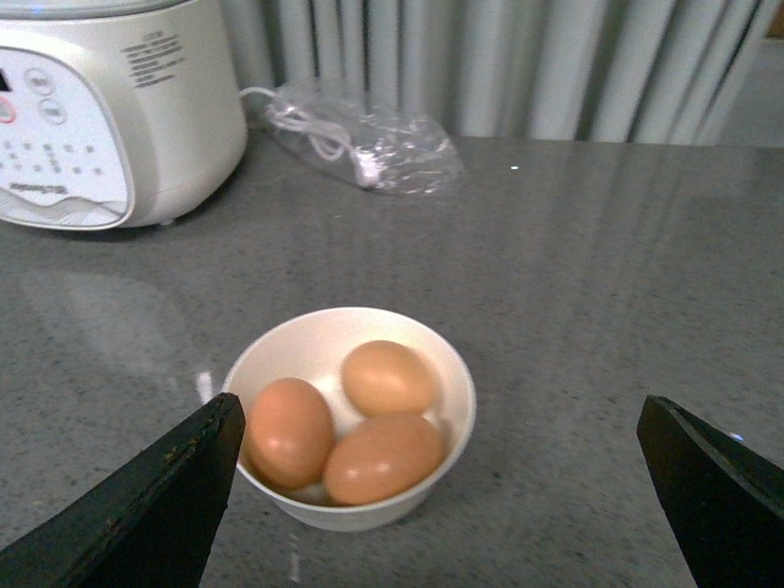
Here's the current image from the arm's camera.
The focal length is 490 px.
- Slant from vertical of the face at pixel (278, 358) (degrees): 25 degrees
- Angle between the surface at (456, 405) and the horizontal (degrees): 69 degrees
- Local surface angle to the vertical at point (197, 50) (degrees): 2 degrees
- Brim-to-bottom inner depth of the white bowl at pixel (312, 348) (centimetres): 3.6 cm
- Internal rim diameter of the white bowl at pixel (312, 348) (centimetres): 11.0 cm
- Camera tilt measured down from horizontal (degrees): 39 degrees
